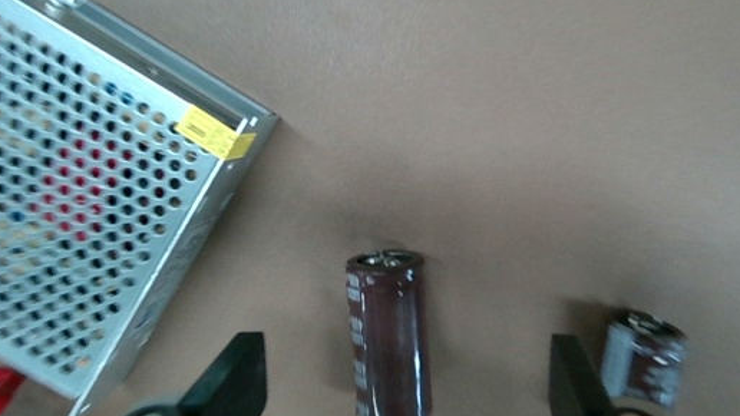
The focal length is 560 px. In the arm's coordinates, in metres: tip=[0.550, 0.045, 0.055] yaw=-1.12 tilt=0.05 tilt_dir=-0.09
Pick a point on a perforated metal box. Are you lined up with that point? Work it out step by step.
Perforated metal box: pixel (116, 148)
Spot straight below the gripper: (411, 329)
Gap right in the picture: about -0.096 m
Gap up in the picture: about 0.069 m
Picture right, in the arm's axes = (cos(yaw), sin(yaw)) = (cos(-1.12), sin(-1.12)) = (0.436, -0.900)
Picture up, in the arm's axes = (-sin(yaw), cos(yaw)) = (0.900, 0.436)
Move = gap right * picture right + gap up * picture up = -0.096 * (0.436, -0.900) + 0.069 * (0.900, 0.436) = (0.020, 0.116) m
Target = tip + move = (0.550, 0.045) + (0.020, 0.116) = (0.570, 0.161) m
Distance to move = sqrt(0.020^2 + 0.116^2) = 0.118 m
Lined up (within 0.02 m)? 0.118 >= 0.02, so no
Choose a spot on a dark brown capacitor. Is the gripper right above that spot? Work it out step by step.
Dark brown capacitor: pixel (385, 283)
Spot straight below the gripper: (411, 329)
Gap right in the picture: about -0.009 m
Gap up in the picture: about 0.019 m
Picture right, in the arm's axes = (cos(yaw), sin(yaw)) = (cos(-1.12), sin(-1.12)) = (0.436, -0.900)
Picture up, in the arm's axes = (-sin(yaw), cos(yaw)) = (0.900, 0.436)
Move = gap right * picture right + gap up * picture up = -0.009 * (0.436, -0.900) + 0.019 * (0.900, 0.436) = (0.013, 0.016) m
Target = tip + move = (0.550, 0.045) + (0.013, 0.016) = (0.563, 0.061) m
Distance to move = sqrt(0.013^2 + 0.016^2) = 0.021 m
Lined up (within 0.02 m)? 0.021 >= 0.02, so no
